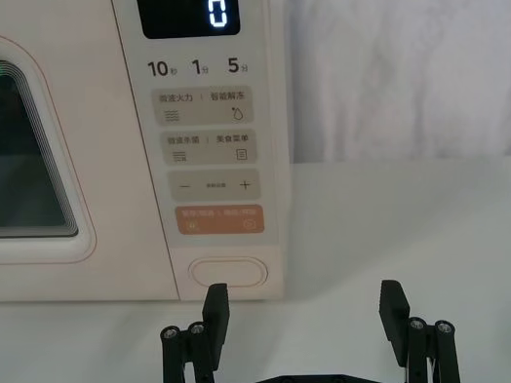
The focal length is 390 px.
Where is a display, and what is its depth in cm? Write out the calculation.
Pixel: (176, 13)
Edges: (139, 15), (238, 10)
Apparent span = sqrt((238 - 139)**2 + (15 - 10)**2) = 99 px
Physical span ~ 5.2 cm
Distance = focal length * physical span / apparent span = 390 * 5.2 / 99 = 20.5 cm
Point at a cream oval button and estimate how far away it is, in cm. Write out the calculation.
Pixel: (240, 271)
Edges: (189, 272), (266, 272)
Apparent span = 266 - 189 = 77 px
Physical span ~ 5.6 cm
Distance = focal length * physical span / apparent span = 390 * 5.6 / 77 = 28.4 cm
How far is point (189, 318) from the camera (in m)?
0.294
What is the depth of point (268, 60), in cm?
21.1
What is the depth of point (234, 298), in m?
0.291
